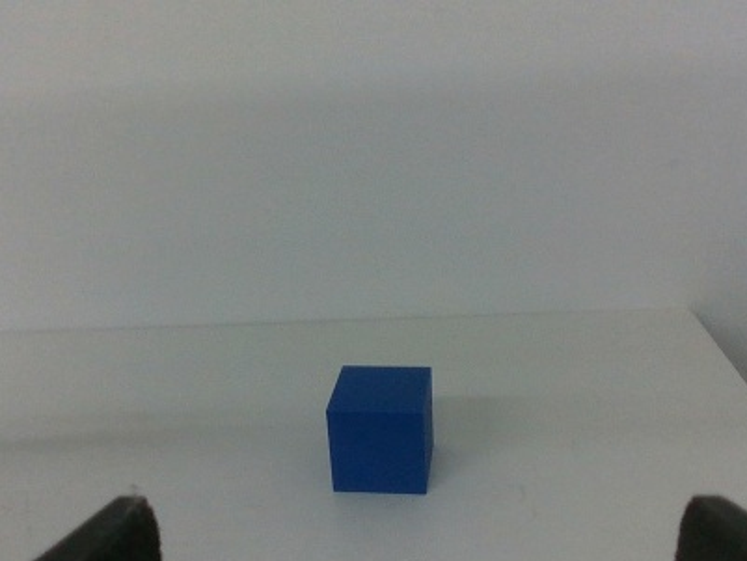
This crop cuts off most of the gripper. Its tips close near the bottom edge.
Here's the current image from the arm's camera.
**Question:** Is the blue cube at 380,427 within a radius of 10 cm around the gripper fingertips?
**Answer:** No.

